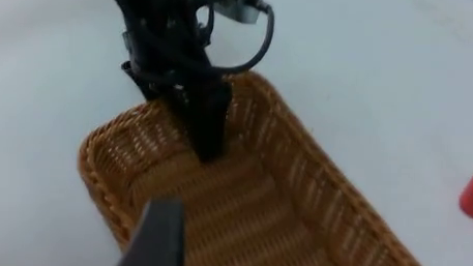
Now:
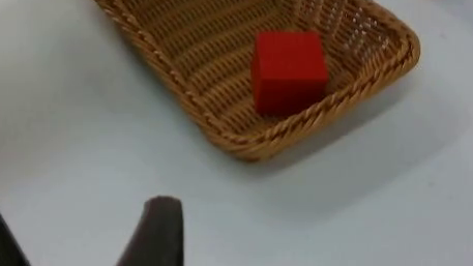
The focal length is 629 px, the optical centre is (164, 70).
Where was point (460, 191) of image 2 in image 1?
out of view
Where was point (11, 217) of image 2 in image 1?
out of view
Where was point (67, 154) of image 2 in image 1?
out of view
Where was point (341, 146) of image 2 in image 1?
out of view
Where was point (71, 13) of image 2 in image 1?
[82, 210]
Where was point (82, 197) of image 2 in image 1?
out of view
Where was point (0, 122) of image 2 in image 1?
out of view
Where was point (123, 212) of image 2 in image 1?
out of view
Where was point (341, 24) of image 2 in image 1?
out of view
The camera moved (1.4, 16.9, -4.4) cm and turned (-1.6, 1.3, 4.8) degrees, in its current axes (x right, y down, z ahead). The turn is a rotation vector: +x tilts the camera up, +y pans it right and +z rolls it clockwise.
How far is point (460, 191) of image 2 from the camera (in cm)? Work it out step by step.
Match in image 1: out of view, so can't triangulate
Estimated depth: about 47.6 cm
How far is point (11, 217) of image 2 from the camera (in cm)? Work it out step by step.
Match in image 1: out of view, so can't triangulate
Estimated depth: about 45.8 cm
